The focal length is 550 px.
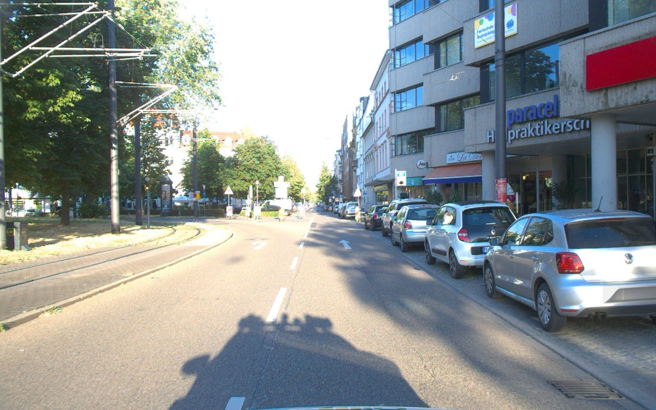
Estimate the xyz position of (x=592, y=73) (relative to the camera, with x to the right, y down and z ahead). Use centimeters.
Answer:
(674, -318, 1434)

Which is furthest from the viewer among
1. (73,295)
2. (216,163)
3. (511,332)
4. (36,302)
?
(216,163)

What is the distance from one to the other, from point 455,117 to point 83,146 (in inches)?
894

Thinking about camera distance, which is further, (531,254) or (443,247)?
(443,247)

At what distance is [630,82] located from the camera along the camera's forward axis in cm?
1343

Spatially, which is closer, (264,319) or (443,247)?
(264,319)

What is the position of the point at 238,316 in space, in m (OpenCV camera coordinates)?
(-1.34, 1.54, 7.79)

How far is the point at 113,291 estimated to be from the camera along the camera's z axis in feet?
33.8

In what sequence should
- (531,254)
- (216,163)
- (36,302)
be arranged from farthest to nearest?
(216,163) > (36,302) > (531,254)

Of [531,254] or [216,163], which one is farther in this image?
[216,163]

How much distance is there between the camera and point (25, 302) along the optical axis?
28.6 feet

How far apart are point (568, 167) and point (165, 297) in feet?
78.7

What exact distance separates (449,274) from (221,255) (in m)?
8.33

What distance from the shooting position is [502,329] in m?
7.14

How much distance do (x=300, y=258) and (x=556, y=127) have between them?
11600mm

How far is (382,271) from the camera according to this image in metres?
13.1

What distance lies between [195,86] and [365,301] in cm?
4255

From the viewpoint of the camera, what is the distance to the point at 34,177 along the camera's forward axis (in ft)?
66.9

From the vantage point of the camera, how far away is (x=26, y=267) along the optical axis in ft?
47.4

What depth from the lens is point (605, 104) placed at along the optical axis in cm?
1418

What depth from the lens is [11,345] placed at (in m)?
6.19

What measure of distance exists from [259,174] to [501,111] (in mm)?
52301

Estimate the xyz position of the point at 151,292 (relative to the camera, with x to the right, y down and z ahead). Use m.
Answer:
(-3.31, 1.58, 10.05)
